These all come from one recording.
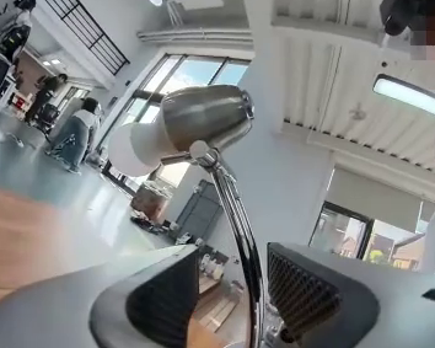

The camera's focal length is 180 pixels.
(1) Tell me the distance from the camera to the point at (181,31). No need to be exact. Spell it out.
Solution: Four hundred seventy-two centimetres.
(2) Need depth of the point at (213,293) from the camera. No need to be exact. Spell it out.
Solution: Two hundred sixteen centimetres.
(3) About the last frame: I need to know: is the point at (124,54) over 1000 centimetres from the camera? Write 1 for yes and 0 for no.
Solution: 0
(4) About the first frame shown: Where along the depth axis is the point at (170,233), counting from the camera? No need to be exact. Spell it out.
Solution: Two hundred eighty-eight centimetres.
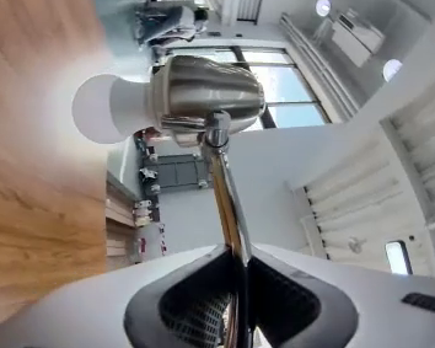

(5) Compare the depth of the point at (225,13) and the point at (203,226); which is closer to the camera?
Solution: The point at (203,226).
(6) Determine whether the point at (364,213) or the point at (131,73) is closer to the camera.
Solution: The point at (364,213).
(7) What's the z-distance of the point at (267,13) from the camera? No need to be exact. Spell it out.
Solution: Five hundred centimetres.
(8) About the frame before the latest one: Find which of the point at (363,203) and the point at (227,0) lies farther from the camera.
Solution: The point at (227,0).
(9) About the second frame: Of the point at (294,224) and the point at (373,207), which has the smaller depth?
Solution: The point at (373,207).
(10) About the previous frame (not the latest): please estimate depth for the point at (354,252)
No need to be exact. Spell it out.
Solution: Two hundred forty-three centimetres.
